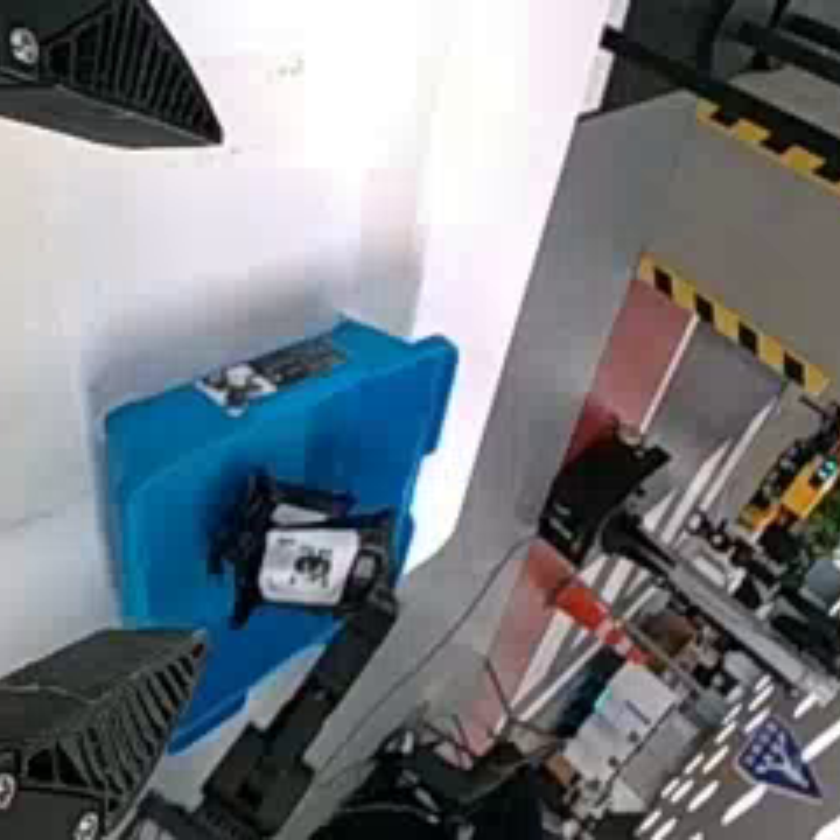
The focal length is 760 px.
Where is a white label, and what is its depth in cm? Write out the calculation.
Location: (309, 554)
Edge pixels: (264, 567), (351, 567)
Size in the image = 351 - 264 = 87 px
Real size ≈ 5.7 cm
Depth = focal length · real size / size in the image = 760 · 5.7 / 87 = 49.8 cm
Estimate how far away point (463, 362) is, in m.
0.697
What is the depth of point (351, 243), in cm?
48.5
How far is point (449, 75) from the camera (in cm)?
45.9
